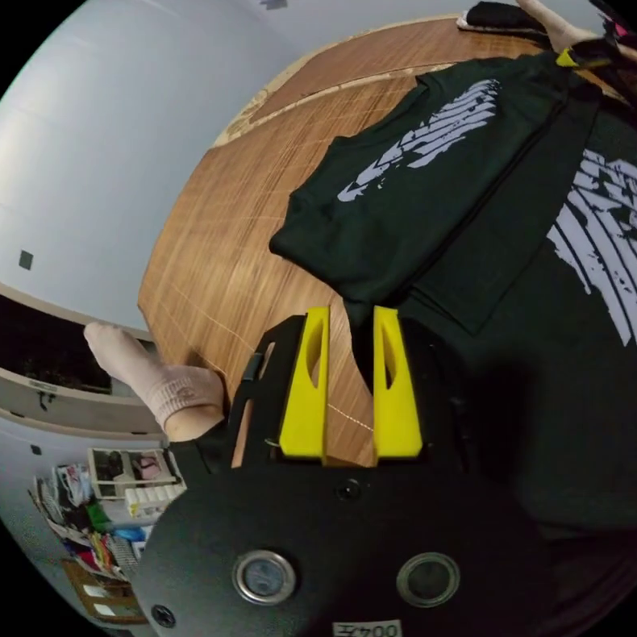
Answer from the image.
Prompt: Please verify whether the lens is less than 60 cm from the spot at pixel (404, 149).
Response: yes

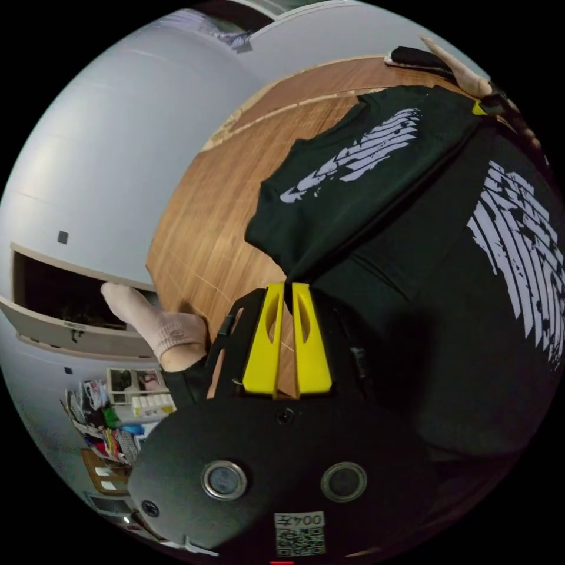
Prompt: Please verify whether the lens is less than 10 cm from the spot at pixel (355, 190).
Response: no

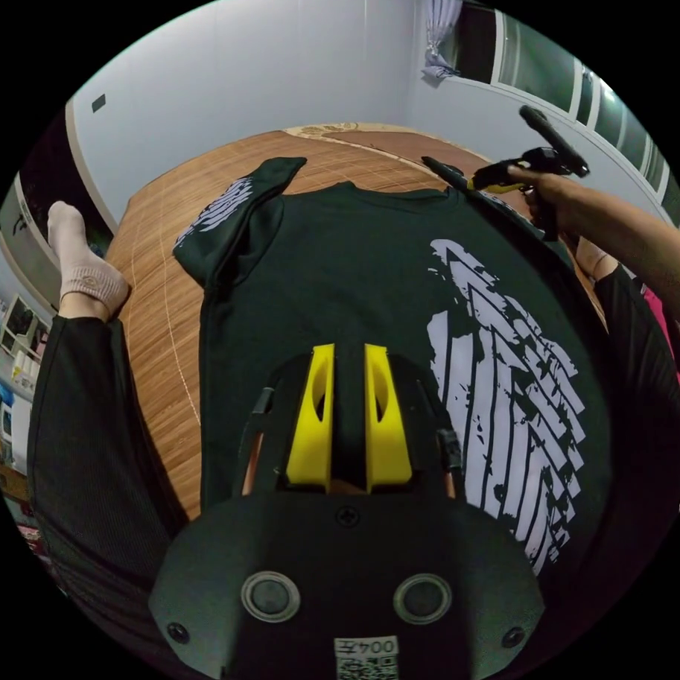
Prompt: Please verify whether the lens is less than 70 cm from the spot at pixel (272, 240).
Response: yes

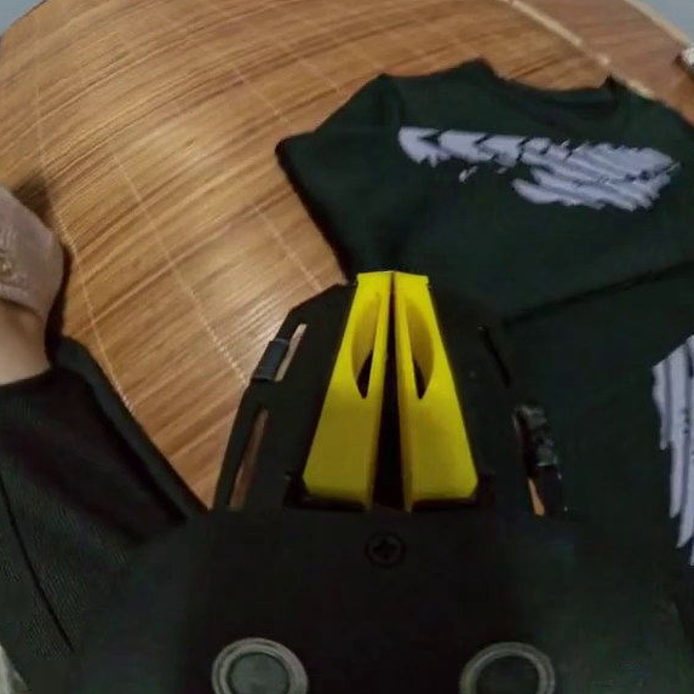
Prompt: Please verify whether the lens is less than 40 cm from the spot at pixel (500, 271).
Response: yes

